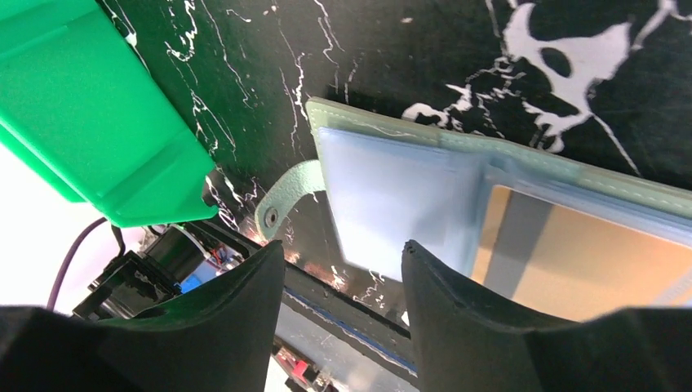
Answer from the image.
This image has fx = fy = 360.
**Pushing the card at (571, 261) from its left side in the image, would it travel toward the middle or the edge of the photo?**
The edge.

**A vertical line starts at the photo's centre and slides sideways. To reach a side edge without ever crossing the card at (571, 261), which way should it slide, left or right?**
Left.

